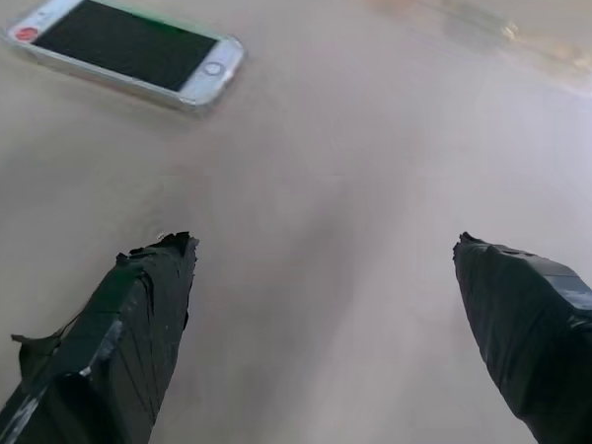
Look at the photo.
am i right that point x=239, y=428 is further from camera than point x=253, y=39
Answer yes or no.
Answer:
no
At what distance from the camera does point x=321, y=437 appear? No need to be exact. Write numbers in words.
Answer:
one hundred fourteen millimetres
nearer the camera? point x=240, y=376 or point x=386, y=251
Answer:
point x=240, y=376
Which sits closer to the camera, point x=53, y=349 or point x=230, y=408, in this frame?
Answer:
point x=53, y=349
how far apart point x=230, y=408 and point x=386, y=251
No need to be exact. Write numbers in words.
Answer:
eighty millimetres
I'm wondering how far point x=53, y=349 is from point x=253, y=39. No need to be exact. Write numbers in words.
Answer:
one hundred ninety-six millimetres
